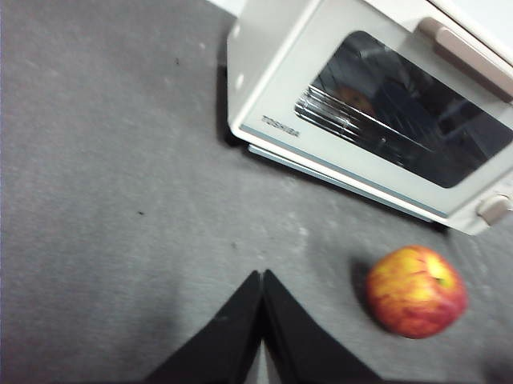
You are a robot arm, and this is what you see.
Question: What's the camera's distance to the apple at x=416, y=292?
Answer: Depth: 0.283 m.

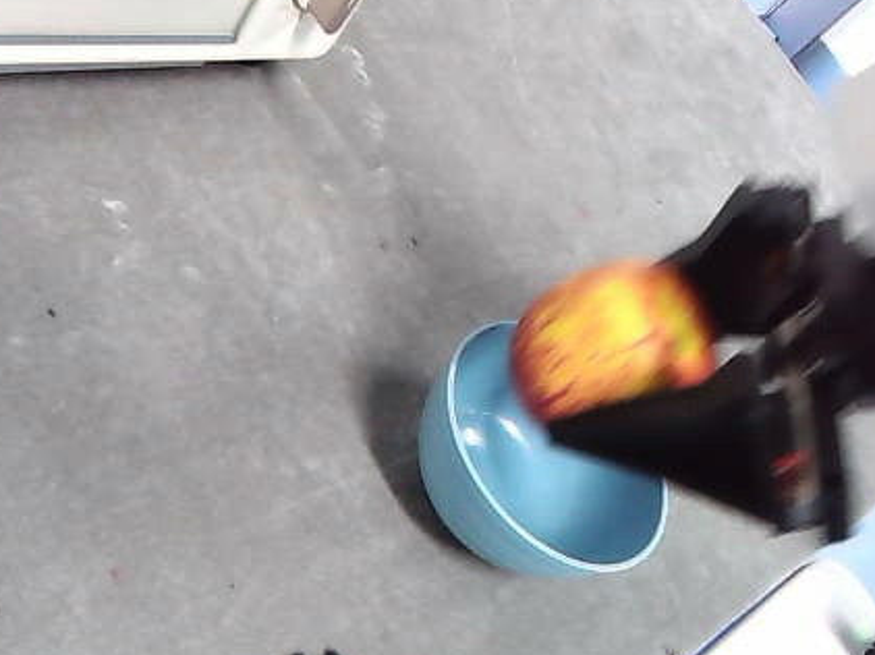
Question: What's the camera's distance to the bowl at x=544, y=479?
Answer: Depth: 0.464 m.

